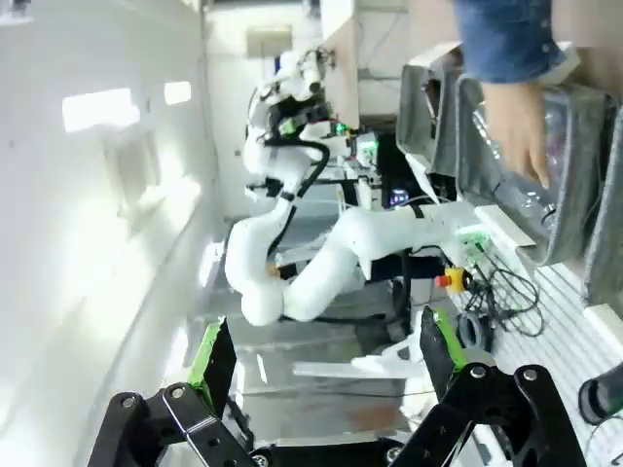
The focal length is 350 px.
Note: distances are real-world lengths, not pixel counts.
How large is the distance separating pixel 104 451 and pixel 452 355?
112mm

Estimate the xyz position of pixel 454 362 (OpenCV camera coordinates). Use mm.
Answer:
(50, 40, 108)

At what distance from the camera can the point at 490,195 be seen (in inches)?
21.82

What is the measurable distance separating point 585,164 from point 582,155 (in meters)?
0.014

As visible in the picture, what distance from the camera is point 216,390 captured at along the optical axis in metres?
0.119

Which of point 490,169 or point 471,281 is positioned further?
point 471,281

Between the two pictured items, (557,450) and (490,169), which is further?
(490,169)

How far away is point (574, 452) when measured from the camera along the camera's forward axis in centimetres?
5.8

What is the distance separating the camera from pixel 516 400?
8.5 centimetres

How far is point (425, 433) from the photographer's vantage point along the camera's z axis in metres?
0.074

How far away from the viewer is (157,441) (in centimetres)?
9.2

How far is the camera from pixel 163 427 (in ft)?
0.300

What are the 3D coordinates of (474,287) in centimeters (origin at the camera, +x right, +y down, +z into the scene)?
(38.4, 10.1, 74.1)

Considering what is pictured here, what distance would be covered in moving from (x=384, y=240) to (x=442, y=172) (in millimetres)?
191

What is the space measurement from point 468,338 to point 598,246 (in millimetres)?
537

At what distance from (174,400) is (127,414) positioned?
0.016m

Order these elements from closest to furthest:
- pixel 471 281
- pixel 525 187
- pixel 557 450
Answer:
pixel 557 450 < pixel 525 187 < pixel 471 281

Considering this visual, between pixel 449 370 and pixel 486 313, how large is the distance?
0.700m

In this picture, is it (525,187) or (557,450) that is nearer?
(557,450)

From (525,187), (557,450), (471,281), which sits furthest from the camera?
(471,281)

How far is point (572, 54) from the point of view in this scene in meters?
0.282

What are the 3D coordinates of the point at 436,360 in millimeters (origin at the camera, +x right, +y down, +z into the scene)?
(50, 45, 125)

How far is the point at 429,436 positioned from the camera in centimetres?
7.3
